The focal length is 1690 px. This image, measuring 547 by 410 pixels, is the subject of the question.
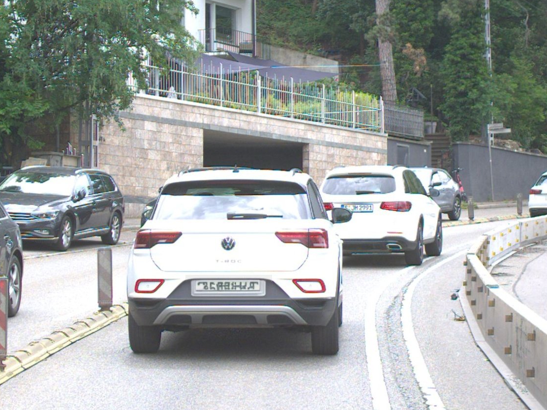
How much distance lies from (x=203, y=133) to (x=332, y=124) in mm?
7786

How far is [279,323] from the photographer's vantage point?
1311 centimetres

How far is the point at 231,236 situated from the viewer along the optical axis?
13.2m

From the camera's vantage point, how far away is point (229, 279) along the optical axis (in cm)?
1316

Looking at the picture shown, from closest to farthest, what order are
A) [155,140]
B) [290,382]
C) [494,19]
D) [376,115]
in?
[290,382], [155,140], [376,115], [494,19]

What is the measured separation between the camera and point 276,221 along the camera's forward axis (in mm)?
13301

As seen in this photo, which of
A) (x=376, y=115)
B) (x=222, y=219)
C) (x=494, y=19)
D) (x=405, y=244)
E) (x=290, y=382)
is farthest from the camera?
(x=494, y=19)

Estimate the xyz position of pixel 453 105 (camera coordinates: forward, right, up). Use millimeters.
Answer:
(71350, 7601, 4179)

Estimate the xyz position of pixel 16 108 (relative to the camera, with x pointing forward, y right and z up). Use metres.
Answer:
(39.80, -6.08, 2.26)

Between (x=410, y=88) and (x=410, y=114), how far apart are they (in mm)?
5535

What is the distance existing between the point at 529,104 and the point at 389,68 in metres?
5.81

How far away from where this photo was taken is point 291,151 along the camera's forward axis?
58790mm

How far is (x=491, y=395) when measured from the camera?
11.9 meters

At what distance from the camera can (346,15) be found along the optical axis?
7271 centimetres

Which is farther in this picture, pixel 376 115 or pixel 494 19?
pixel 494 19

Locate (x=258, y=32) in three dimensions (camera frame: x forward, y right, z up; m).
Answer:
(70.82, -0.64, 7.22)

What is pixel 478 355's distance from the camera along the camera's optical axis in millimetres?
14509

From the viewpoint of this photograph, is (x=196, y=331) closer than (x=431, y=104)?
Yes

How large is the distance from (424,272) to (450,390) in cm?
1384

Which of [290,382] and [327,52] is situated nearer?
[290,382]

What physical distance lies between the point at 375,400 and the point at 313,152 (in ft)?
154

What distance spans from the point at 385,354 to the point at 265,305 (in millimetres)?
1922

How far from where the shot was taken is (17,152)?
132ft
